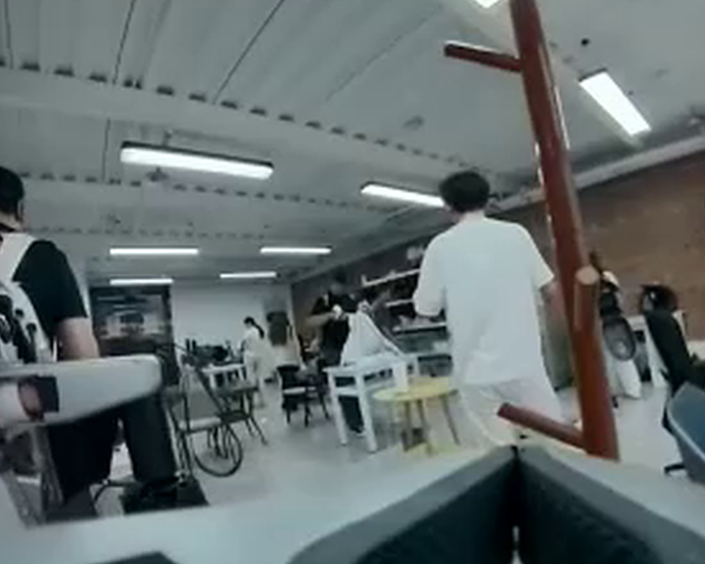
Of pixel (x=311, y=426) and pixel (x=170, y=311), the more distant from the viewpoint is pixel (x=170, y=311).
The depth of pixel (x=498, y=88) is 2.79 metres.
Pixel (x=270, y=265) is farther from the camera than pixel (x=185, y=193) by 1.41 metres.
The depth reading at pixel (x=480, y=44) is 2.27 metres.
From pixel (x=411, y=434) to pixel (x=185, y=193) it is 3.48 metres.
